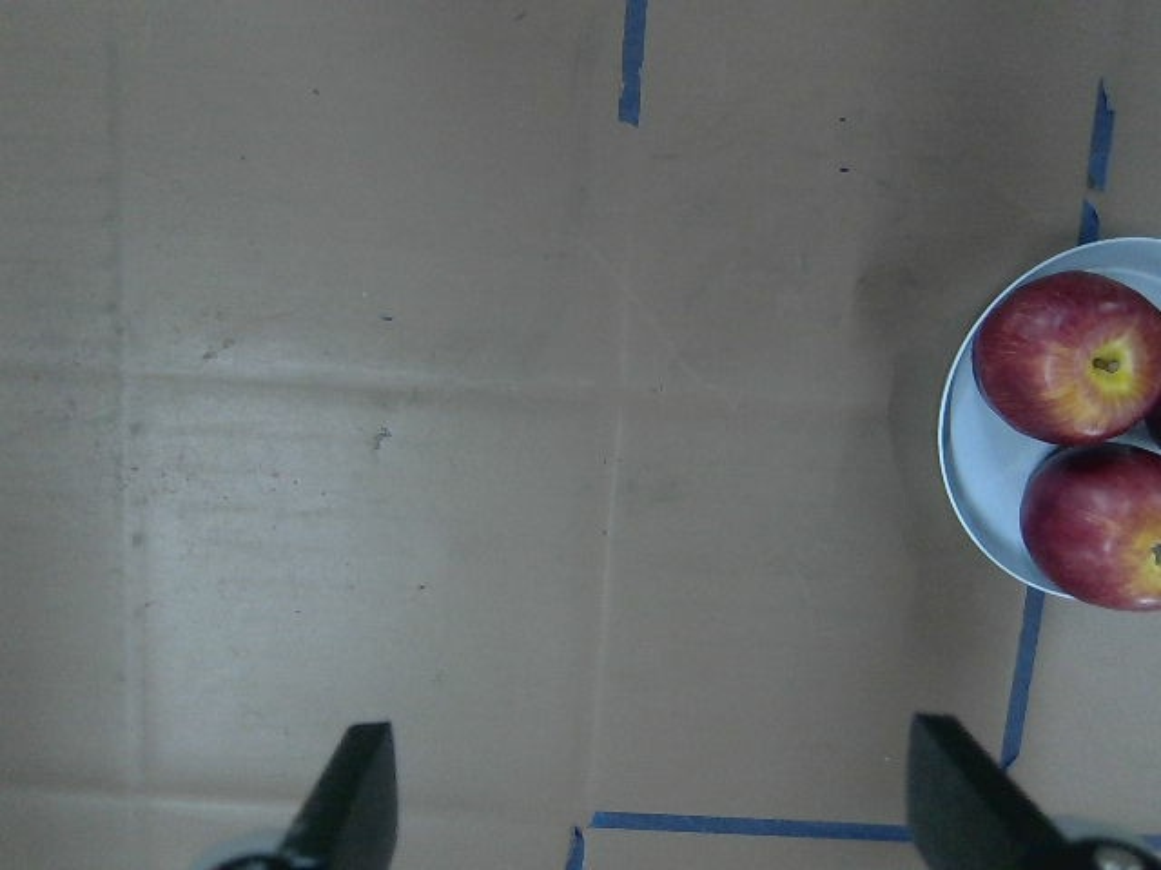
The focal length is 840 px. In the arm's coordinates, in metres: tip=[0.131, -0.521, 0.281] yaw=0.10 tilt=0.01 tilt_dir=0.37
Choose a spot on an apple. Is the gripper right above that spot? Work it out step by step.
Apple: pixel (1065, 354)
Where the gripper would land: (605, 497)
Offset right in the image: about 0.200 m
Offset up in the image: about 0.071 m
Image right, in the arm's axes = (cos(yaw), sin(yaw)) = (cos(0.10), sin(0.10)) = (0.995, 0.100)
Image up, in the arm's axes = (-sin(yaw), cos(yaw)) = (-0.100, 0.995)
Move = offset right * image right + offset up * image up = 0.200 * (0.995, 0.100) + 0.071 * (-0.100, 0.995) = (0.192, 0.091) m
Goal = tip + move = (0.131, -0.521) + (0.192, 0.091) = (0.323, -0.430) m
Length of the move = sqrt(0.192^2 + 0.091^2) = 0.212 m
Lined up (within 0.02 m)? 0.212 >= 0.02, so no
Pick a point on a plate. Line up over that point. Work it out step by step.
Plate: pixel (989, 461)
Where the gripper would land: (605, 497)
Offset right in the image: about 0.201 m
Offset up in the image: about 0.015 m
Image right, in the arm's axes = (cos(yaw), sin(yaw)) = (cos(0.10), sin(0.10)) = (0.995, 0.100)
Image up, in the arm's axes = (-sin(yaw), cos(yaw)) = (-0.100, 0.995)
Move = offset right * image right + offset up * image up = 0.201 * (0.995, 0.100) + 0.015 * (-0.100, 0.995) = (0.198, 0.035) m
Goal = tip + move = (0.131, -0.521) + (0.198, 0.035) = (0.329, -0.486) m
Length of the move = sqrt(0.198^2 + 0.035^2) = 0.201 m
Lined up already (within 0.02 m)? 0.201 >= 0.02, so no
